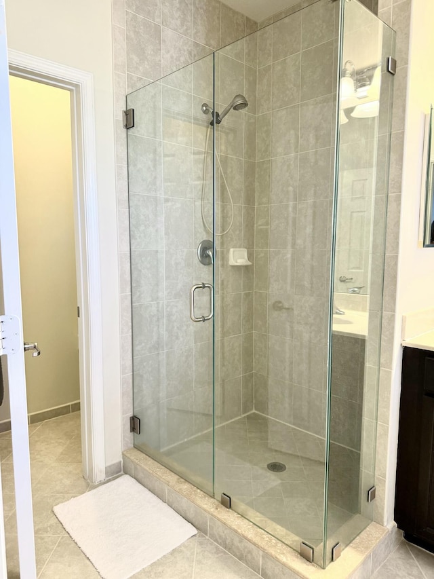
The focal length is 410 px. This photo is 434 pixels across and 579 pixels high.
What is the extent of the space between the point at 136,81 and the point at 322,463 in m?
2.17

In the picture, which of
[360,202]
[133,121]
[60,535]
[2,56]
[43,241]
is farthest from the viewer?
[43,241]

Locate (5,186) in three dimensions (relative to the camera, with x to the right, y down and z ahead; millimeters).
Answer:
(-632, -308, 1215)

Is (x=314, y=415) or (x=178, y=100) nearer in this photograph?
(x=314, y=415)

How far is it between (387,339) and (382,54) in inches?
45.4

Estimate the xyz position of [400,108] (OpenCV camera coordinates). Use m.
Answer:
(0.75, -0.74, 1.66)

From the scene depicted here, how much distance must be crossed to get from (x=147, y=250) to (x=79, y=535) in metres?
1.46

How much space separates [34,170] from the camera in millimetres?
3004

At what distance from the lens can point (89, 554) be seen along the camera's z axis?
1.78 m

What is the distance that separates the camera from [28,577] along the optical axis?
1.37 m

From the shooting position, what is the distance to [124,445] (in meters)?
2.45

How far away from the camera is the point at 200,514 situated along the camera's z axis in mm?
1927

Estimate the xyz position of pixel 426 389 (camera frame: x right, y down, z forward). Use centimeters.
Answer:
(88, 42, 170)

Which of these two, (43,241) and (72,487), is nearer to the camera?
(72,487)

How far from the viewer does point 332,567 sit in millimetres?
1537

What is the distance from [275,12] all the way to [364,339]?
7.88ft

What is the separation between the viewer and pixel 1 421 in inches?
114

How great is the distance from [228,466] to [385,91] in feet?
5.93

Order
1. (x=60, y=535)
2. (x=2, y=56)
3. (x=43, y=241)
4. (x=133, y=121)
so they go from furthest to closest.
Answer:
(x=43, y=241) > (x=133, y=121) > (x=60, y=535) > (x=2, y=56)

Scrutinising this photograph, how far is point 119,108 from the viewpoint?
2.26 metres

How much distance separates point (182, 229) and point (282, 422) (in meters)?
1.10

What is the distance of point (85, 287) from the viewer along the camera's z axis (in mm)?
2219

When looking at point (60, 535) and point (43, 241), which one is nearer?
point (60, 535)
